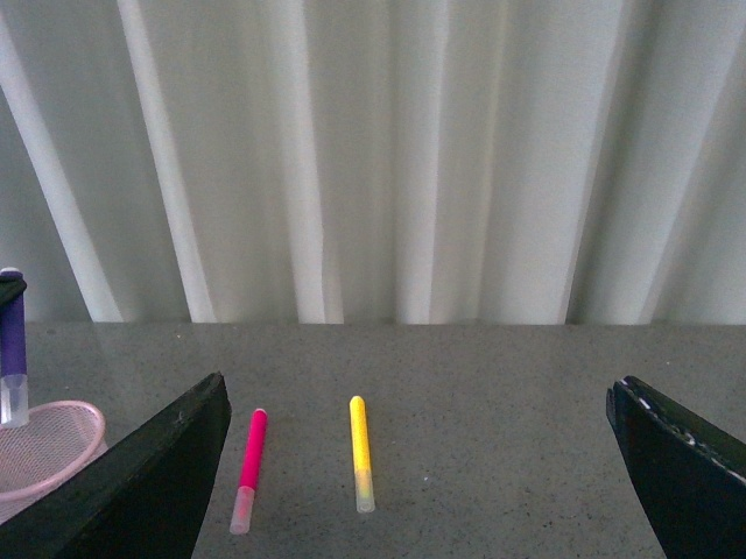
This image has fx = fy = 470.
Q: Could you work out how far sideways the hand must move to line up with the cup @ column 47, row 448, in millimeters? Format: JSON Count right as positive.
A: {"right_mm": -283}
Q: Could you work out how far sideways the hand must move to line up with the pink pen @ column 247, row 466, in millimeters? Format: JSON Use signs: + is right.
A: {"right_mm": -125}
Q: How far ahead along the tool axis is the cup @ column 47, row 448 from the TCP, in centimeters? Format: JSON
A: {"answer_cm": 18.8}
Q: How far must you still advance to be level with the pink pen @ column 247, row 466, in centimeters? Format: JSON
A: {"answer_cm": 21.0}
